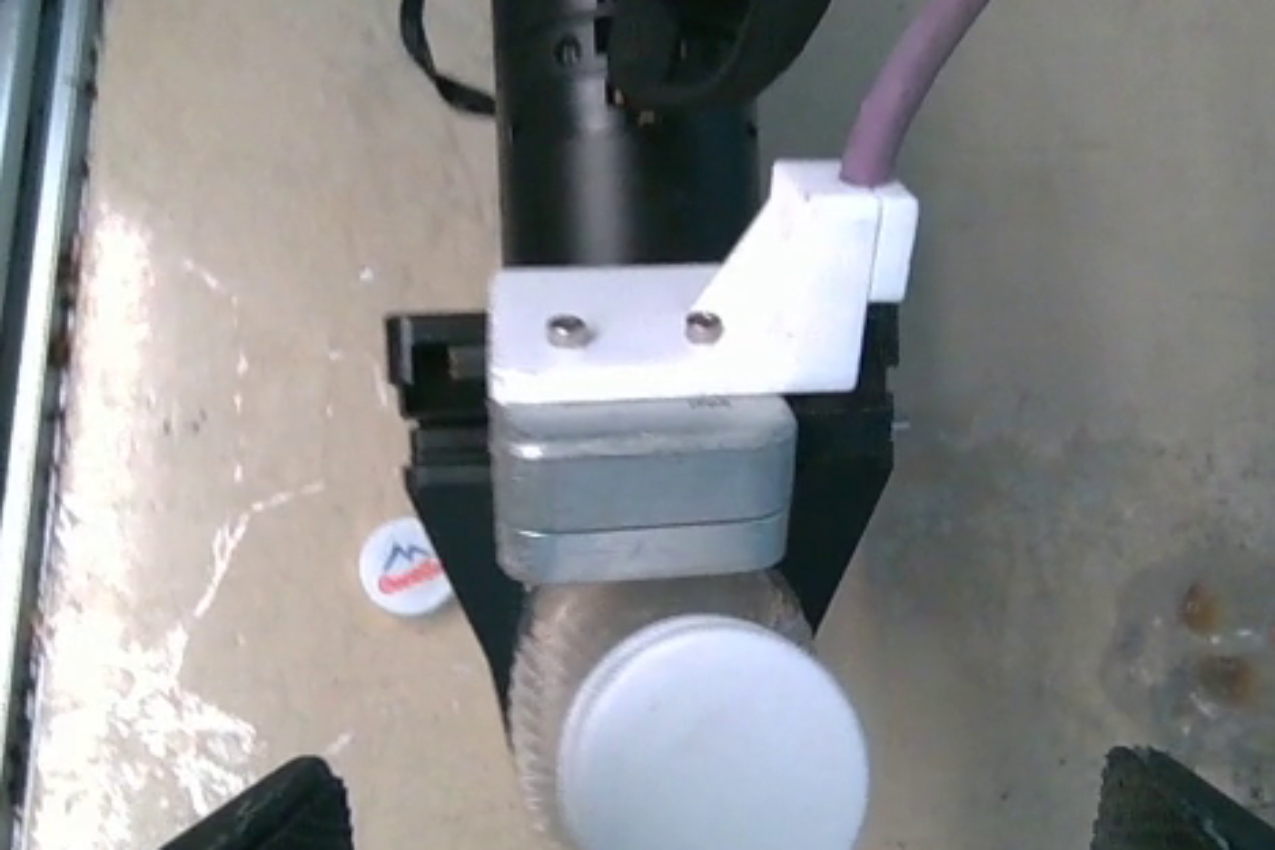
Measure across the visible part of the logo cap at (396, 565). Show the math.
Real size ~ 3.1 cm
Opposite edges: (378, 529), (421, 614)
Apparent size = sqrt((421 - 378)**2 + (614 - 529)**2) = 95 px
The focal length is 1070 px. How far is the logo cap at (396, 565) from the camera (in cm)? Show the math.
Distance from the camera = focal length * real size / apparent size = 1070 * 3.1 / 95 = 34.9 cm
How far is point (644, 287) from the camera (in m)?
0.165
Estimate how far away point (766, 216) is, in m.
0.150
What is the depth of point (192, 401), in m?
0.348
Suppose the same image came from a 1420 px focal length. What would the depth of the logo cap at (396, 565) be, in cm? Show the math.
Distance from the camera = focal length * real size / apparent size = 1420 * 3.1 / 95 = 46.3 cm
